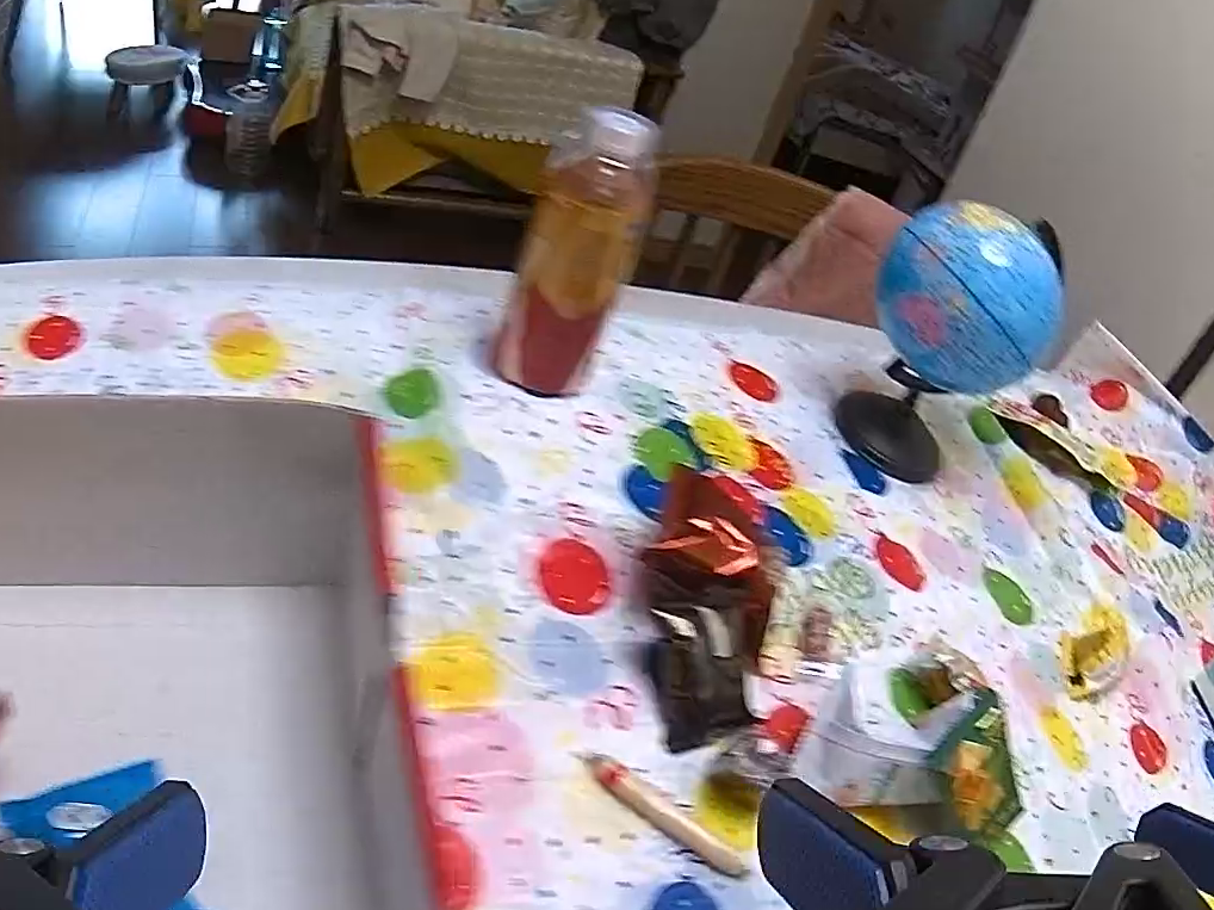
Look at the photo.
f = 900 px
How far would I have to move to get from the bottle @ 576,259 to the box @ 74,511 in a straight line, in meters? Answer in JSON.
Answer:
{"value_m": 0.310}
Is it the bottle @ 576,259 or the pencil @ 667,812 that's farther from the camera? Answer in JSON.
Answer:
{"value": "bottle"}
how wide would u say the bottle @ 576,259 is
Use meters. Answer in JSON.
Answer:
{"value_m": 0.068}
